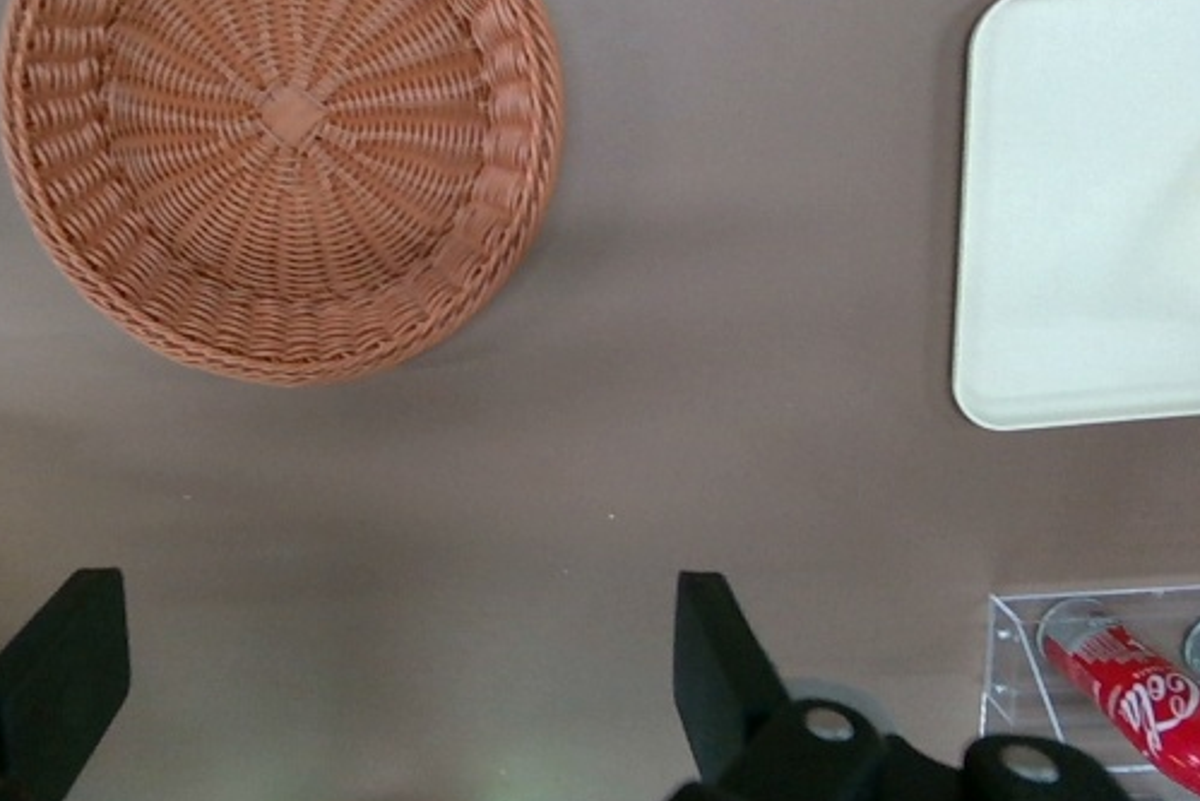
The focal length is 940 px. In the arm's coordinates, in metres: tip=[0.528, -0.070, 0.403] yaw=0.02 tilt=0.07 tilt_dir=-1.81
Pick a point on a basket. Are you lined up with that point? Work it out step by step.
Basket: at (284, 99)
Spot straight below the gripper: (463, 225)
Offset right in the image: about -0.101 m
Offset up in the image: about 0.071 m
Image right, in the arm's axes = (cos(yaw), sin(yaw)) = (cos(0.02), sin(0.02)) = (1.000, 0.020)
Image up, in the arm's axes = (-sin(yaw), cos(yaw)) = (-0.020, 1.000)
Move = offset right * image right + offset up * image up = -0.101 * (1.000, 0.020) + 0.071 * (-0.020, 1.000) = (-0.102, 0.069) m
Target = tip + move = (0.528, -0.070) + (-0.102, 0.069) = (0.426, -0.001) m
Length of the move = sqrt((-0.102)^2 + 0.069^2) = 0.123 m
Lined up (within 0.02 m)? 0.123 >= 0.02, so no
